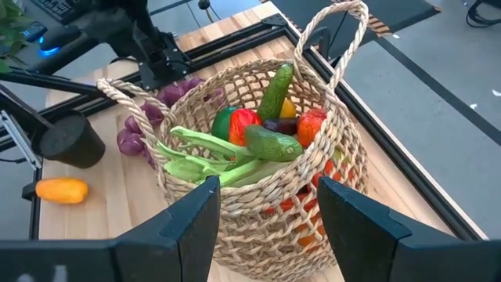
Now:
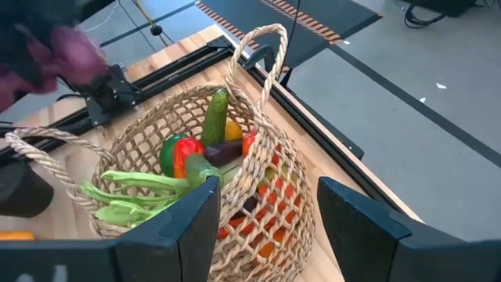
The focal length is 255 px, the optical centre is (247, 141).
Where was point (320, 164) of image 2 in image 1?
[370, 153]
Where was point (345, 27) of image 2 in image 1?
[396, 20]
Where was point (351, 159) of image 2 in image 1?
[403, 151]
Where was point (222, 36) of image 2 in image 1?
[278, 14]
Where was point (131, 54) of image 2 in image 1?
[175, 27]
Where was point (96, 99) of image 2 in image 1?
[149, 65]
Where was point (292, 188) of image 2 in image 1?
[354, 171]
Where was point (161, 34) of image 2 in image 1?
[208, 9]
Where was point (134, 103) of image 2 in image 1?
[185, 72]
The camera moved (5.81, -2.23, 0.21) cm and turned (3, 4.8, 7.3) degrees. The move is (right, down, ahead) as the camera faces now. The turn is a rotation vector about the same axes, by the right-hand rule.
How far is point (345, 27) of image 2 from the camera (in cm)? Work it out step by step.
In image 1: (396, 20)
Lens distortion: small
Corrected for the turn = (396, 20) rotated by (-3, -4.8, -7.3) degrees = (351, 25)
Disparity in x = 351 - 345 = 6 px, too small to triangulate
Depth ≈ 198.2 cm
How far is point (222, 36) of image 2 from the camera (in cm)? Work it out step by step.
In image 1: (278, 14)
Lens distortion: small
Corrected for the turn = (278, 14) rotated by (-3, -4.8, -7.3) degrees = (241, 29)
Disparity in x = 241 - 222 = 19 px
Pixels from centre = 241 - 247 = -6 px
Depth = (focal length · move right - pixels from centre · move ahead) / disparity = (255 · 5.81 - (-6) · 0.21) / 19 = (1481.55 - (-1.26)) / 19 = 1482.81 / 19 = 78.0 cm
